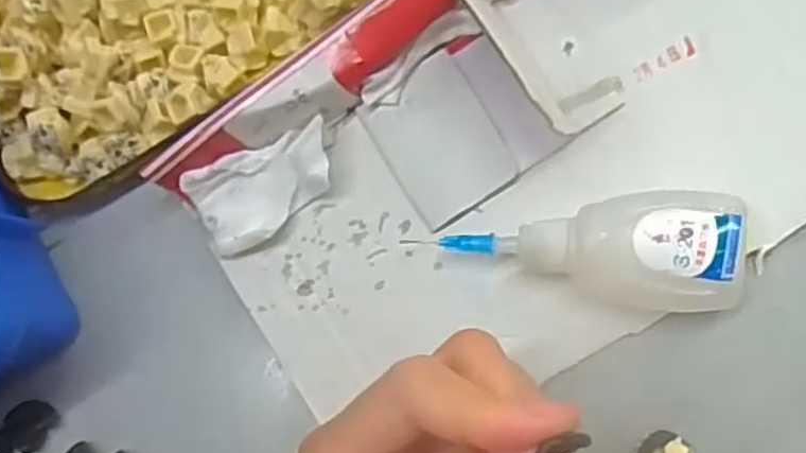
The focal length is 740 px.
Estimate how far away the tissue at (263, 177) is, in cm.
25.7
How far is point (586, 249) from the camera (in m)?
0.223
